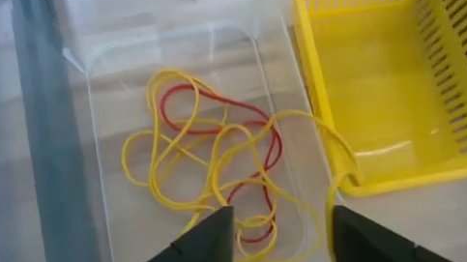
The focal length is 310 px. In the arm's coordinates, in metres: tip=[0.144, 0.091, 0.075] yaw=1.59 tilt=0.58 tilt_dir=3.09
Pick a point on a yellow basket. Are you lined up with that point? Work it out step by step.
Yellow basket: at (420, 90)
Where the gripper would land: (266, 225)
Error right in the image: about 0.109 m
Error up in the image: about 0.093 m
Image right, in the arm's axes = (cos(yaw), sin(yaw)) = (cos(1.59), sin(1.59)) = (-0.019, 1.000)
Image up, in the arm's axes = (-sin(yaw), cos(yaw)) = (-1.000, -0.019)
Move = error right * image right + error up * image up = 0.109 * (-0.019, 1.000) + 0.093 * (-1.000, -0.019) = (-0.095, 0.107) m
New position = tip + move = (0.144, 0.091) + (-0.095, 0.107) = (0.049, 0.198) m
Distance to move = sqrt((-0.095)^2 + 0.107^2) = 0.143 m
Lined up (within 0.02 m)? 0.143 >= 0.02, so no
